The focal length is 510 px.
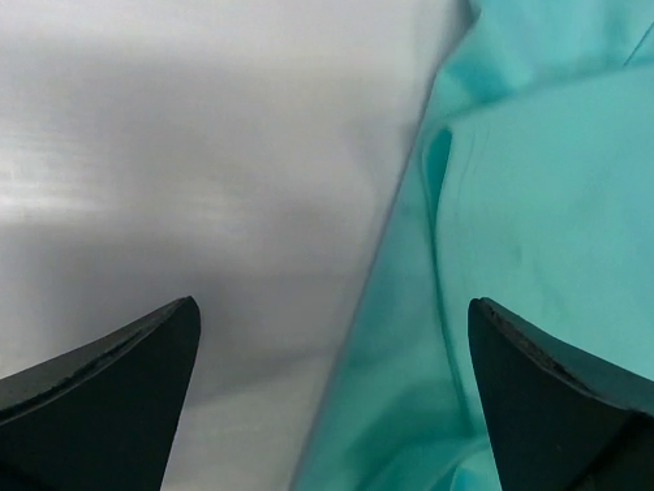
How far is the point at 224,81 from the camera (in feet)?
0.510

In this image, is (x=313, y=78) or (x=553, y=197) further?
(x=553, y=197)

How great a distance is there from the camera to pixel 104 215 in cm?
14.9

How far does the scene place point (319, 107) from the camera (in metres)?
0.166

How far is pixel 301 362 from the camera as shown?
0.174 m

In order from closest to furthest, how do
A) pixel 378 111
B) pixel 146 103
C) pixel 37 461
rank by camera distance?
pixel 37 461 → pixel 146 103 → pixel 378 111

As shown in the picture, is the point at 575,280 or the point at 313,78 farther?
the point at 575,280

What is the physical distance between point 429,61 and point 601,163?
7.7 cm

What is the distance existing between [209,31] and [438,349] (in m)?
0.129

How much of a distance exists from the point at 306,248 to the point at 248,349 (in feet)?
0.124

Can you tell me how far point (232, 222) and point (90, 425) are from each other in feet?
0.265

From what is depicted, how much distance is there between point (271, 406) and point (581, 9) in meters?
0.179

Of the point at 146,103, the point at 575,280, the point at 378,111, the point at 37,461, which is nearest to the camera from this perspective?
the point at 37,461

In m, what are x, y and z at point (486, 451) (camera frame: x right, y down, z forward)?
(0.059, 0.076, 0.187)

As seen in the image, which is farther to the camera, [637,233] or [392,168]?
[637,233]

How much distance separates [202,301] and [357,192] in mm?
61

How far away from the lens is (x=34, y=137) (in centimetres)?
14.1

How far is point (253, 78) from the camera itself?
15.8cm

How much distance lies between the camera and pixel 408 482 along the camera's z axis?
0.185 meters

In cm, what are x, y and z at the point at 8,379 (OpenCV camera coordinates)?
(-5.5, 2.3, 9.1)

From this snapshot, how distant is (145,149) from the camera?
0.151m

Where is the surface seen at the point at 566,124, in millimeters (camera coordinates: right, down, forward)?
(87, -44, 184)

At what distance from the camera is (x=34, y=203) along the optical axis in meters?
0.143
